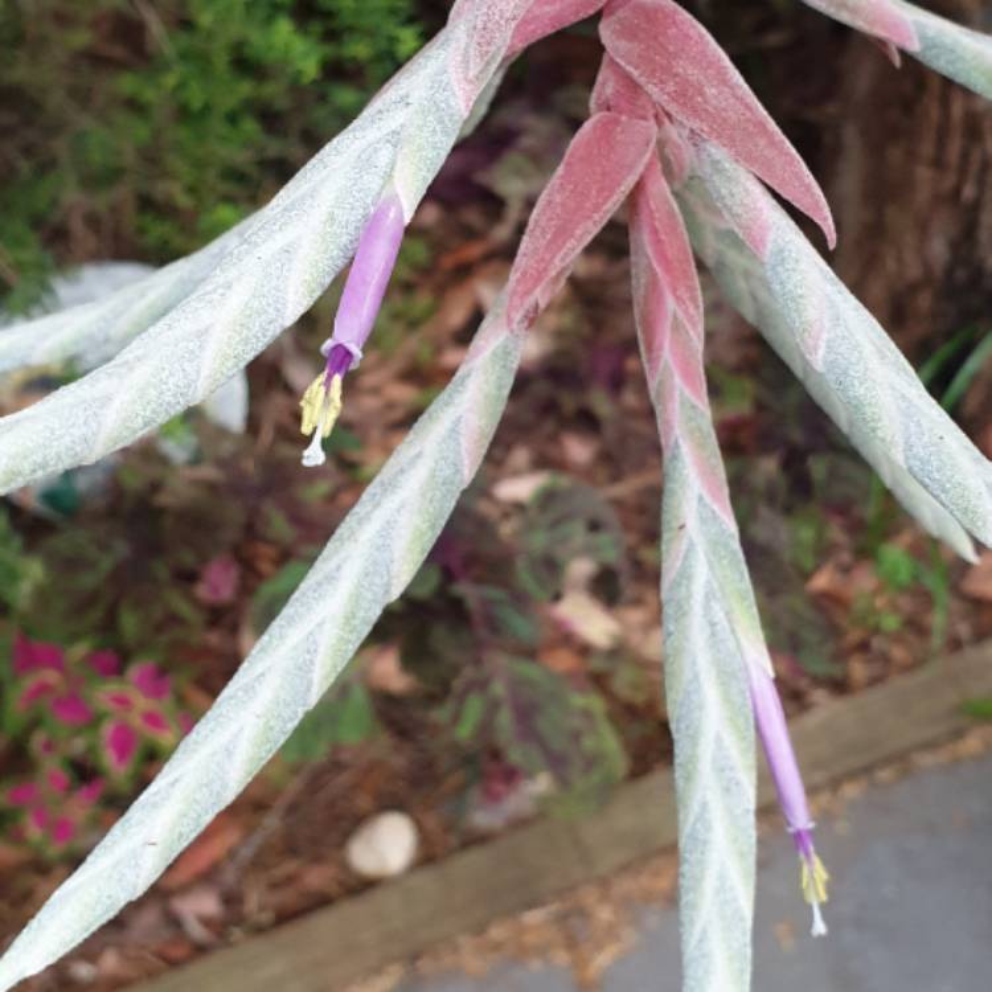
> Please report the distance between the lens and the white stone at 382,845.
118.9 cm
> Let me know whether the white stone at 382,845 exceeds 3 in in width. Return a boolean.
false
